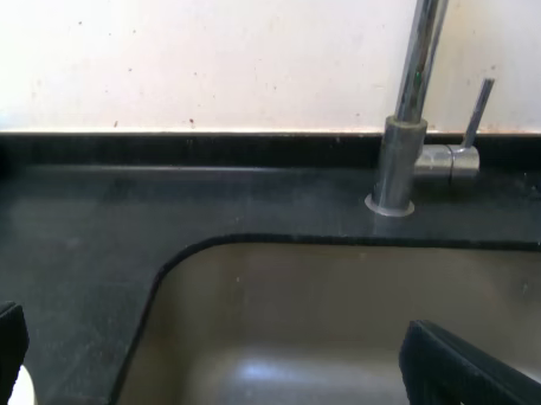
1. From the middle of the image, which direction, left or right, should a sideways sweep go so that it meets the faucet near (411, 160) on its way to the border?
right
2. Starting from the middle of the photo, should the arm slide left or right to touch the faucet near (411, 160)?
right
